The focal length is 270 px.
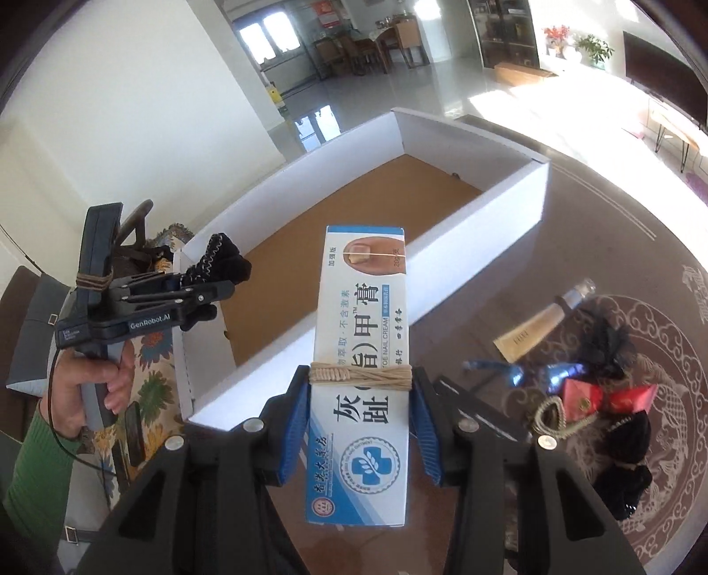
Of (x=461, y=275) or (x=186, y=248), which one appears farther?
(x=186, y=248)

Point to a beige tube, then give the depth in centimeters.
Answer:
(540, 323), 24.4 centimeters

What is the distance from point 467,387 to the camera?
0.794ft

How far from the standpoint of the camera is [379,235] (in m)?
0.14

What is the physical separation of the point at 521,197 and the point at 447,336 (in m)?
0.18

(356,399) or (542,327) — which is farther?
(542,327)

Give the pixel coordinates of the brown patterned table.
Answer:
(664,274)

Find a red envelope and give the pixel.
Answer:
[606,396]

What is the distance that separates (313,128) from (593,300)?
9.537ft

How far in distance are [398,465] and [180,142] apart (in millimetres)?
2267

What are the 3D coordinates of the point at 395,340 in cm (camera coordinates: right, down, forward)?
(1.5, 1.6, 11.4)

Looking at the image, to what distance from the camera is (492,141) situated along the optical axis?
0.27m

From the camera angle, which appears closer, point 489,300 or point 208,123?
point 489,300

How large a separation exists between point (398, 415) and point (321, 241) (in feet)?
1.13

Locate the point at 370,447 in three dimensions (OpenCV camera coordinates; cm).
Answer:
(0.4, 5.6, 9.5)

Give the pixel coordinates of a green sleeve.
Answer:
(40, 438)

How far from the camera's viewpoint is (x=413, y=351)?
0.28 m

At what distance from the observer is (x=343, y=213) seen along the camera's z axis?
0.42m

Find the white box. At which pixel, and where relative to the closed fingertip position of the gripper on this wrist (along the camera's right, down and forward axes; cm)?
[487, 221], offset (12.5, -11.7, 11.0)

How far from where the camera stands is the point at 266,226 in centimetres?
43.8

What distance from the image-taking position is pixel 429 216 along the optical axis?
361 millimetres

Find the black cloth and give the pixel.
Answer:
[224, 261]

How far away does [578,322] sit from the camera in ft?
0.74
